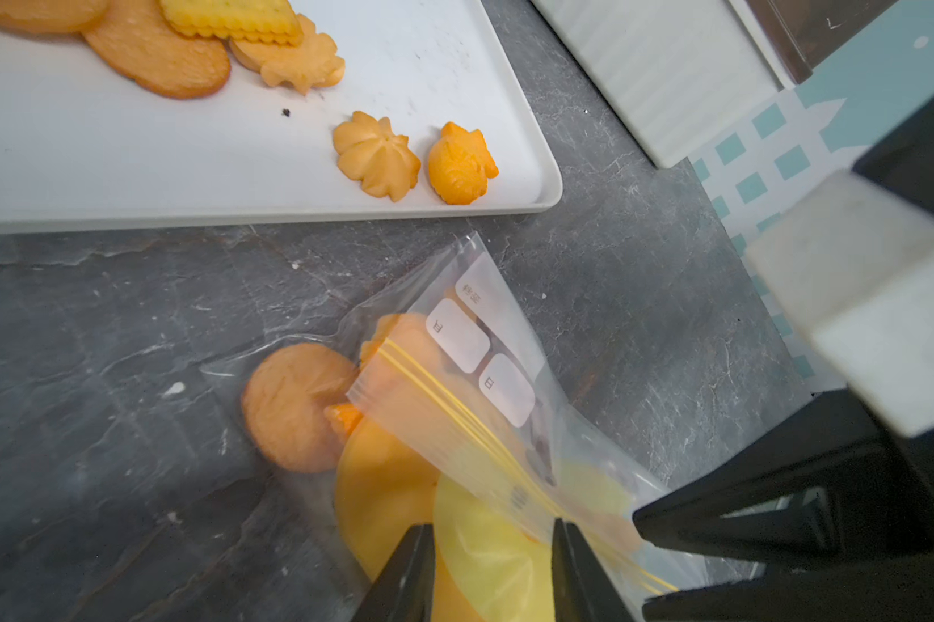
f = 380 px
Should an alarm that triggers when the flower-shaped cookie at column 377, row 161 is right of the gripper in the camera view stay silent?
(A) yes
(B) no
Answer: A
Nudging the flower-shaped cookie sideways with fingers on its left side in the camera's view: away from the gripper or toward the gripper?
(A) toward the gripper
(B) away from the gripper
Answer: A
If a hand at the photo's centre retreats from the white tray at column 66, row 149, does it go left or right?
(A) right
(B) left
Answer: A
